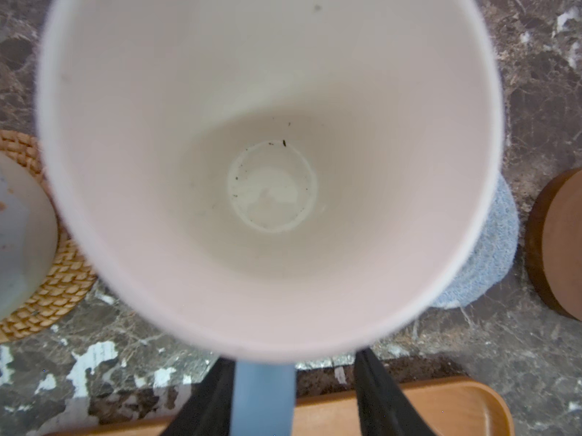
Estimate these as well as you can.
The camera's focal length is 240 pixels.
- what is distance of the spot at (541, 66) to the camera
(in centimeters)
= 17
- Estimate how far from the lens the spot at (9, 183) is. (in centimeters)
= 11
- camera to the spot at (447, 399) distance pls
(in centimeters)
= 16
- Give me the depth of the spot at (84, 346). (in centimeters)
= 14
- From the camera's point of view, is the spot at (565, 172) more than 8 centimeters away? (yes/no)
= Yes.
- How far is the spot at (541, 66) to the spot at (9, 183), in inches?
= 13
